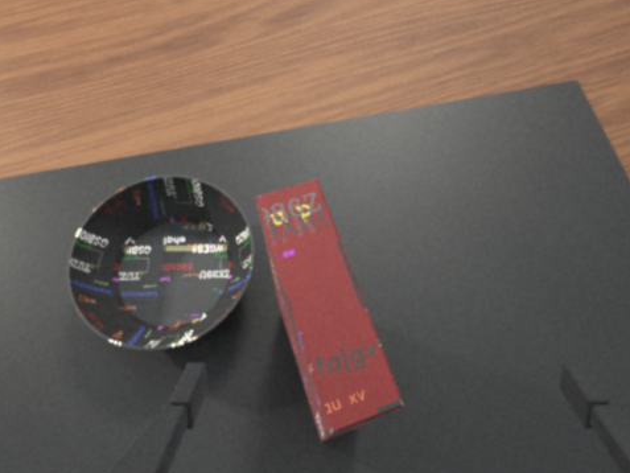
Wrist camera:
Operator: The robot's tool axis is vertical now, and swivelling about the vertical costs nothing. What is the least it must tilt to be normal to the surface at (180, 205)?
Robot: 56 degrees
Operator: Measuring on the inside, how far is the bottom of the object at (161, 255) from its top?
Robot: 3.6 centimetres
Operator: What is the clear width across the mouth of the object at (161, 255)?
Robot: 11.9 centimetres
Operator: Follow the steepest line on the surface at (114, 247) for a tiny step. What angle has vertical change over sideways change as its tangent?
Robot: 55 degrees
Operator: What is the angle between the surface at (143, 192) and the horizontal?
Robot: 67 degrees
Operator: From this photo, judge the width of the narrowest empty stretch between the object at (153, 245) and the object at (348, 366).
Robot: 2.2 centimetres
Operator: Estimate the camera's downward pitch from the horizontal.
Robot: 69 degrees
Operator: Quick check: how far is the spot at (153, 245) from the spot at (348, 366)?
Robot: 25.6 centimetres
